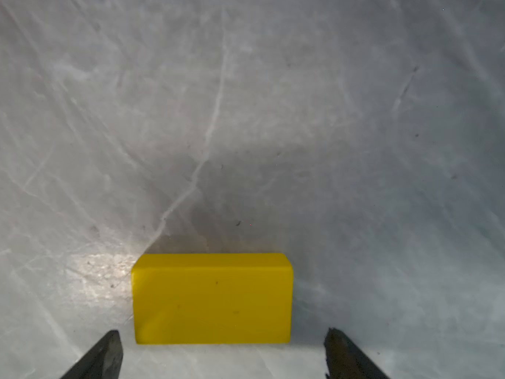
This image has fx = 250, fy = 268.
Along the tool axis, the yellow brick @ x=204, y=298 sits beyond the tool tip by 7 millimeters.
